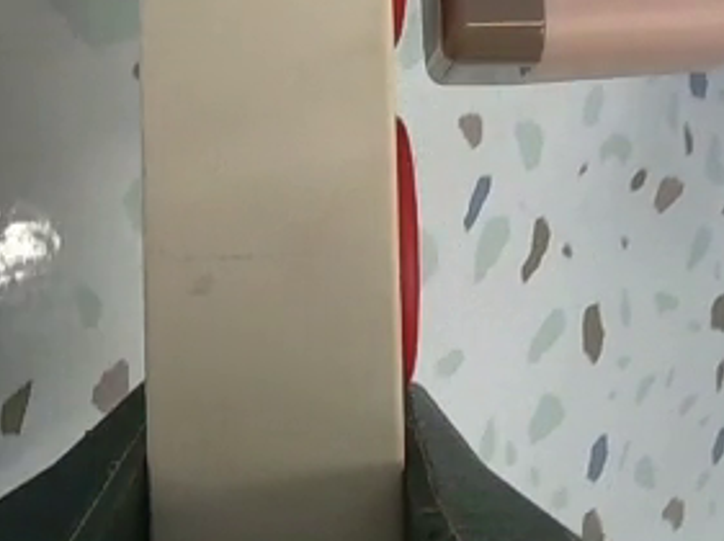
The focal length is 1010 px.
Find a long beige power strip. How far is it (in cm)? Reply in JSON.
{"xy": [276, 392], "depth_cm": 10.8}
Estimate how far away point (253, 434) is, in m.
0.11
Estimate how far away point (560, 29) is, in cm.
12.9
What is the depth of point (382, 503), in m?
0.11
